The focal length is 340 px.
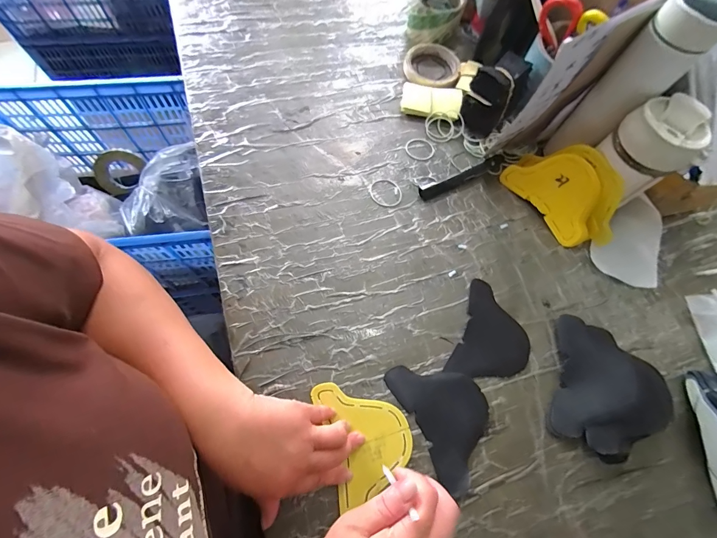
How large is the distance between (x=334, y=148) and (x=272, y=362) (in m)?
0.322

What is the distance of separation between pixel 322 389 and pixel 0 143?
2.468 feet

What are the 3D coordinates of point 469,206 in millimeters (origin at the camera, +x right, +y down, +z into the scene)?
(160, -90, 492)

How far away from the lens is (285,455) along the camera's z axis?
29.4 centimetres

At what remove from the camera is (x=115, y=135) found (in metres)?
0.859

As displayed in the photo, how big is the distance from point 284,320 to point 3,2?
1427 mm

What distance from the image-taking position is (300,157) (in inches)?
19.74

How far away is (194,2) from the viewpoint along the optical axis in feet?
1.934

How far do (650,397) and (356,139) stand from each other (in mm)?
499

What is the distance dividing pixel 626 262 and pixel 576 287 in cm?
7.8

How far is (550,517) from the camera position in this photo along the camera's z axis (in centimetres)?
35.5

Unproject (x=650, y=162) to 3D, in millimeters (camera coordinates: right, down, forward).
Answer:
(324, -118, 378)

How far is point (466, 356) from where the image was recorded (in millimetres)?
412

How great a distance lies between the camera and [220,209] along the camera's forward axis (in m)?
0.456

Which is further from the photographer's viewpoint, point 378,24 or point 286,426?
point 378,24

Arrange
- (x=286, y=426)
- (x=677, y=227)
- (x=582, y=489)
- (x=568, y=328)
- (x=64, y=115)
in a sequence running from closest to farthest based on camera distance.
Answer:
(x=286, y=426)
(x=582, y=489)
(x=568, y=328)
(x=677, y=227)
(x=64, y=115)

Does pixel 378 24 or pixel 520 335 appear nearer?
pixel 520 335

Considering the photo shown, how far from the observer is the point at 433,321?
1.400 ft

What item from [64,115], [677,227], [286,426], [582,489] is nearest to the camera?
[286,426]

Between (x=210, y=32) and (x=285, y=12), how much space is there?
0.138 m

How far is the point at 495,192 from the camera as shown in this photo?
505 mm

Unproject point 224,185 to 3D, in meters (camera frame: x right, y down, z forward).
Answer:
(-0.183, -0.114, 0.469)

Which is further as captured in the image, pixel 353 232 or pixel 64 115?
pixel 64 115
